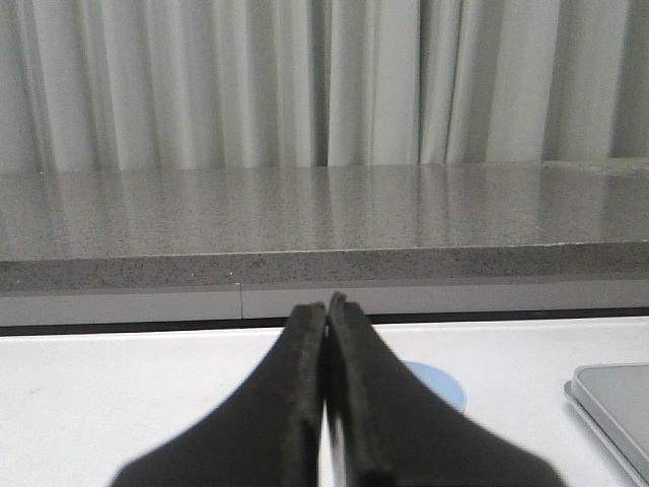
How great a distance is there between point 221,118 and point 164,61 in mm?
171

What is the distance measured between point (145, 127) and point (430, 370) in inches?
39.55

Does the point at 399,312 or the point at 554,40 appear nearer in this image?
the point at 399,312

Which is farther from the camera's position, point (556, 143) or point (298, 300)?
point (556, 143)

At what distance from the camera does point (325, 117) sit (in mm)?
1183

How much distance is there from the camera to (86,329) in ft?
1.995

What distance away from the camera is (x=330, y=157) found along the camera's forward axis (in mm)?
1187

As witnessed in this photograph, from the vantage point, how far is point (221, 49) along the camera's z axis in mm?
1134

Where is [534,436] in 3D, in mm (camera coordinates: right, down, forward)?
(171, 176, 409)

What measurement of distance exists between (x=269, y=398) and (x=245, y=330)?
535 millimetres

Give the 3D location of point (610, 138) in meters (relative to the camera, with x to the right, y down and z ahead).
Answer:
(0.674, -0.194, 1.184)

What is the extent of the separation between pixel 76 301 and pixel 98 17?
0.760m

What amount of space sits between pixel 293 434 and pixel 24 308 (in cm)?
64.0

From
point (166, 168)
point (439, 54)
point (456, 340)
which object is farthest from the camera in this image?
point (166, 168)

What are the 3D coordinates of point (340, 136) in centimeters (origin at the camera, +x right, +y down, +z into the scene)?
(3.5, -20.1, 118.0)

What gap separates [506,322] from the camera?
597 mm

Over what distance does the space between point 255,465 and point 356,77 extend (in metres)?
1.158

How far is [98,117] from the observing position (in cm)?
116.0

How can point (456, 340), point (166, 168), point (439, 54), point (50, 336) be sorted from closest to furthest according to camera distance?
point (456, 340), point (50, 336), point (439, 54), point (166, 168)

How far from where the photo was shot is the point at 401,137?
45.98 inches

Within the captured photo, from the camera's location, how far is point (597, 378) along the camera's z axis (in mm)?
418

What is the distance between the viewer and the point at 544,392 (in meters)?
0.465

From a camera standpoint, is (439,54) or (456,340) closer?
(456,340)
